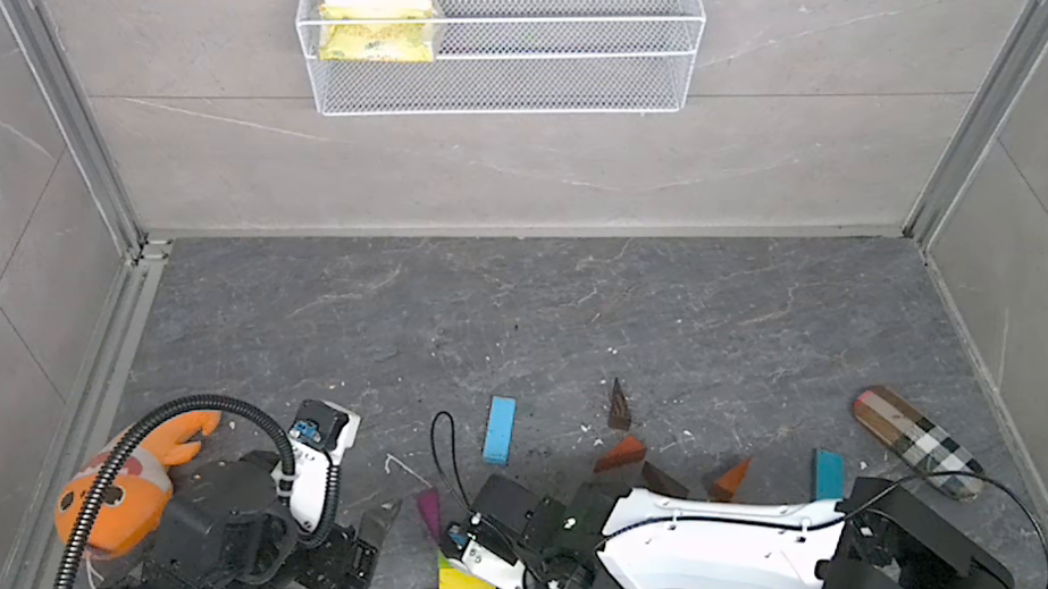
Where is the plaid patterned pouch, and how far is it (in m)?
(929, 452), 0.968 m
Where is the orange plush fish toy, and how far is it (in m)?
(143, 485), 0.884 m
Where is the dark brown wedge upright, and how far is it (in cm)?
(620, 417), 100.4 cm
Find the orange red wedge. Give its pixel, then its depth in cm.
(631, 451), 97.1 cm
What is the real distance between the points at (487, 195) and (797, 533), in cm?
78.2
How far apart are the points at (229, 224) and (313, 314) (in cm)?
23.2
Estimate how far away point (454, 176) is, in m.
1.192
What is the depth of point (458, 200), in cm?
122.0
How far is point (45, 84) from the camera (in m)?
1.029
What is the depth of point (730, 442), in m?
1.012
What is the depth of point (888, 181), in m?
1.208
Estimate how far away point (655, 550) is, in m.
0.581
